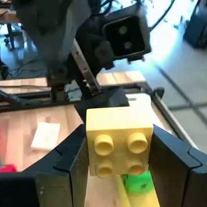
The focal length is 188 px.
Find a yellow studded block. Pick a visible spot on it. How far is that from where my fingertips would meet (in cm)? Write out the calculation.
Where the fingertips would meet: pixel (120, 134), depth: about 10.9 cm
Yellow studded block: pixel (119, 141), depth: about 8.6 cm
Forward = object depth - fingertip depth = 8.6 - 10.9 = -2.3 cm
Right of the fingertips: about -0.2 cm
Down from the fingertips: about -0.1 cm
Distance = sqrt(forward^2 + right^2 + down^2) = sqrt((-2.3)^2 + (-0.2)^2 + (-0.1)^2) = 2.3 cm
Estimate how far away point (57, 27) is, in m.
0.13
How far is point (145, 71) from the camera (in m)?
2.64
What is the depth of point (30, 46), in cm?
263.9
